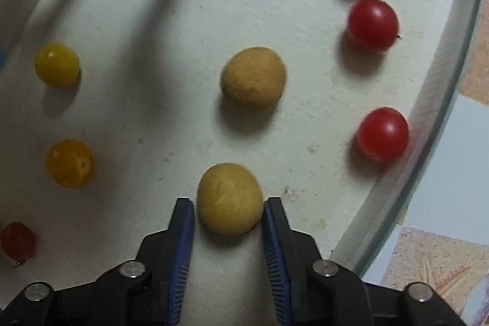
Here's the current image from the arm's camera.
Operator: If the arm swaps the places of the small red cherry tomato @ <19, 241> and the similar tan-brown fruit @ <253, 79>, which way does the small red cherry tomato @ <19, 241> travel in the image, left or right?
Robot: Right.
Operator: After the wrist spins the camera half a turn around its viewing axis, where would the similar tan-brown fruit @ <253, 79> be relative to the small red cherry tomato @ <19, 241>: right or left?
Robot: Left.
